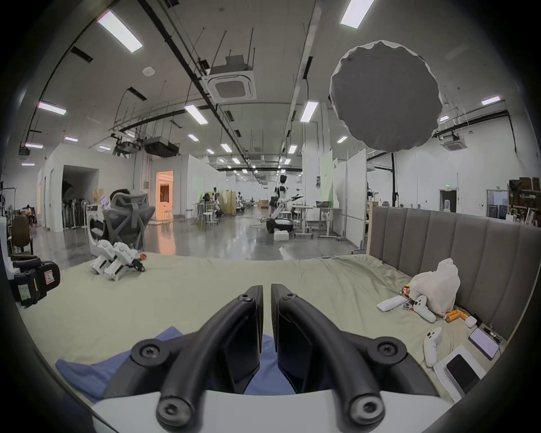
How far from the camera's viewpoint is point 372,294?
524 millimetres

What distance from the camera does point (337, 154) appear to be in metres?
6.54

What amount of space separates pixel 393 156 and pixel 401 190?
20.100 ft

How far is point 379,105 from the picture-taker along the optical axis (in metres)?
0.74

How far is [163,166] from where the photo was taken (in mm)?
6043

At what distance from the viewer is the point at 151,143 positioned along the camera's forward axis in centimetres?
487.4

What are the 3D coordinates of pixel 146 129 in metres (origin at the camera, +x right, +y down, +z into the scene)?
(-5.479, -3.878, 4.965)

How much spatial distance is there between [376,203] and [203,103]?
5443 millimetres

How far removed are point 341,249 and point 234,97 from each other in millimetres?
3906

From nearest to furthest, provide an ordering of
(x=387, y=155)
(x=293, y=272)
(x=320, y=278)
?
(x=320, y=278)
(x=293, y=272)
(x=387, y=155)

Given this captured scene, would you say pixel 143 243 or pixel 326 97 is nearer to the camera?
pixel 143 243

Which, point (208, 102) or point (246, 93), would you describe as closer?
point (246, 93)

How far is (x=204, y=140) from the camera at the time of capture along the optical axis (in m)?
6.75

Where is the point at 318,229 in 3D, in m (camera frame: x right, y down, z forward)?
(1.386, 0.363, 4.493)

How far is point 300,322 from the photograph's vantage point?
0.06 metres

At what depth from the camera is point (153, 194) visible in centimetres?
598.9

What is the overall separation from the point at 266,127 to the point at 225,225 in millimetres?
4829

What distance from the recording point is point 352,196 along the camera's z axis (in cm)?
291.5

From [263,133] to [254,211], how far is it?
3823mm

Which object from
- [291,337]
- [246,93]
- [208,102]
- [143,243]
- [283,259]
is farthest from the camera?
[208,102]

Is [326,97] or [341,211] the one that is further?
[326,97]

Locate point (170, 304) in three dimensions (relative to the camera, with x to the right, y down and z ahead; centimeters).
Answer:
(-37.1, 32.3, 46.1)

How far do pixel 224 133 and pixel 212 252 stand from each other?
601.5 cm
